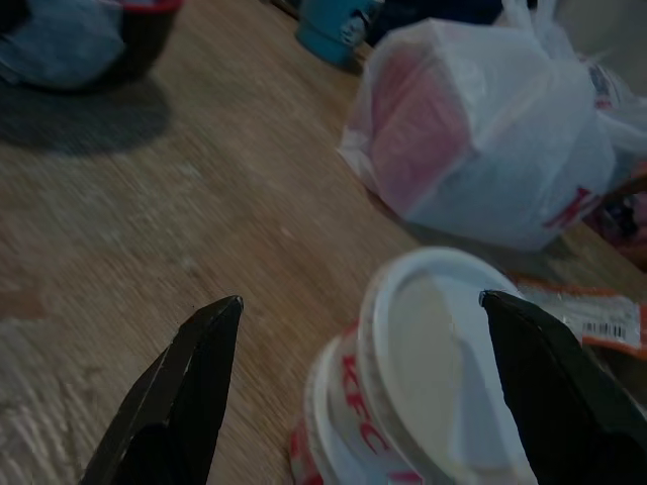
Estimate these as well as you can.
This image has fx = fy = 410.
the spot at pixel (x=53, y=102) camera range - 23 centimeters.
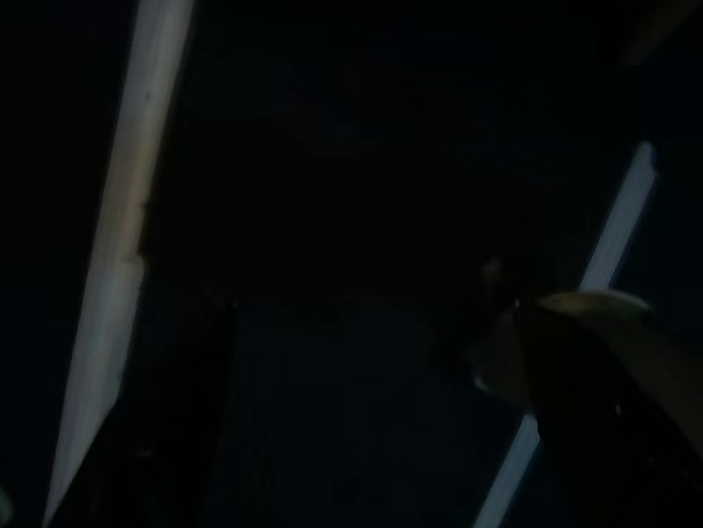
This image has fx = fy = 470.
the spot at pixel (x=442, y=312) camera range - 60 centimeters.
